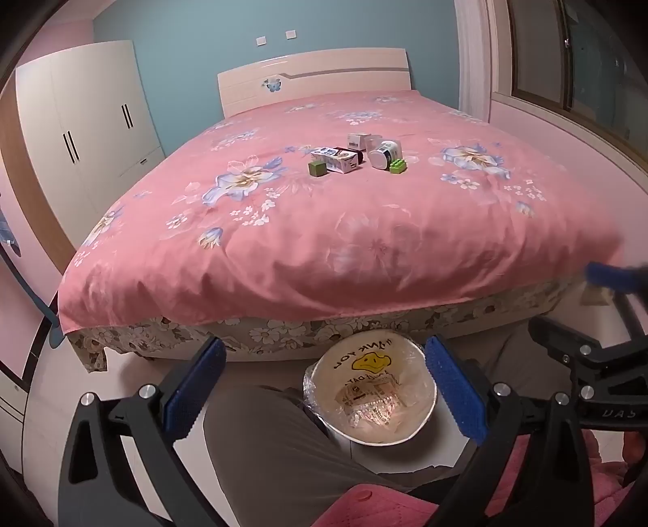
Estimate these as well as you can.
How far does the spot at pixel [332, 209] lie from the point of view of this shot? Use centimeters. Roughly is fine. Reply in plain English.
Maybe 40 cm.
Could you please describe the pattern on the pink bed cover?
The pink bed cover has a floral pattern with white and bluish flowers.
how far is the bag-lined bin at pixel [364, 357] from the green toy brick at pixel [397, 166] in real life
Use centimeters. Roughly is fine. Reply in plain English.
They're about 45 cm apart.
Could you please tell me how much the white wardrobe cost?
I can't tell from the photo.
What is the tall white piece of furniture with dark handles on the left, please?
A wardrobe
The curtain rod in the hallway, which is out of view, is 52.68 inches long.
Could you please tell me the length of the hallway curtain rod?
52.68 inches
